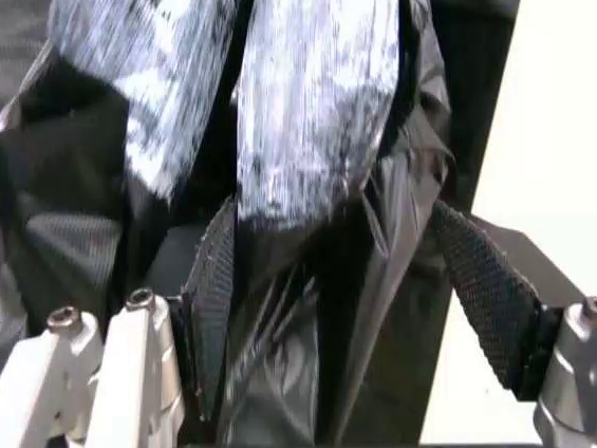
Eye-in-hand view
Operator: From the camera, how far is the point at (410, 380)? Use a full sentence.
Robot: The distance from the camera to the point at (410, 380) comes out to 0.253 m.
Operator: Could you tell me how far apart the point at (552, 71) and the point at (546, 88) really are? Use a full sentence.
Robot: From the point at (552, 71) to the point at (546, 88) it is 0.009 m.
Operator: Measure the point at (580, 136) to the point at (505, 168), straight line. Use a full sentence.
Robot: The segment joining the point at (580, 136) and the point at (505, 168) has a length of 0.053 m.
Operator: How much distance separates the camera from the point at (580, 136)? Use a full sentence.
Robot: The camera sees the point at (580, 136) at a depth of 0.252 m.
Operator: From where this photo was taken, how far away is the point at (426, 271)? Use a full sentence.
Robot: The point at (426, 271) appears at a camera distance of 0.242 m.
